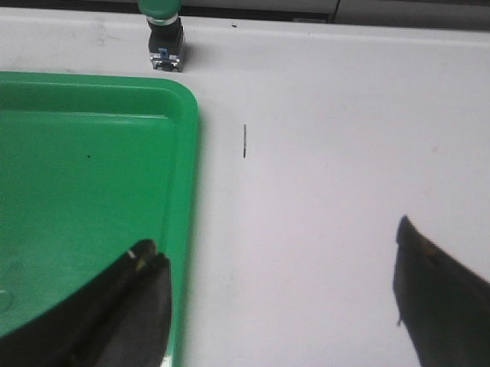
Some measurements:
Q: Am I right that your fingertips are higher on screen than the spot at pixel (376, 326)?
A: yes
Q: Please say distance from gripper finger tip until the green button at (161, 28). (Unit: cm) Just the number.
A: 32.7
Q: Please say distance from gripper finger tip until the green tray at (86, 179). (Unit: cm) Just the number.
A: 29.1
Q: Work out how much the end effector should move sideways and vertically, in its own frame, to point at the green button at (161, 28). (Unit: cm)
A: left by 10.7 and up by 4.0
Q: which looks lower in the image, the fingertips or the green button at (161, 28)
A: the fingertips
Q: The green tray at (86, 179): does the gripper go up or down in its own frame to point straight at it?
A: down
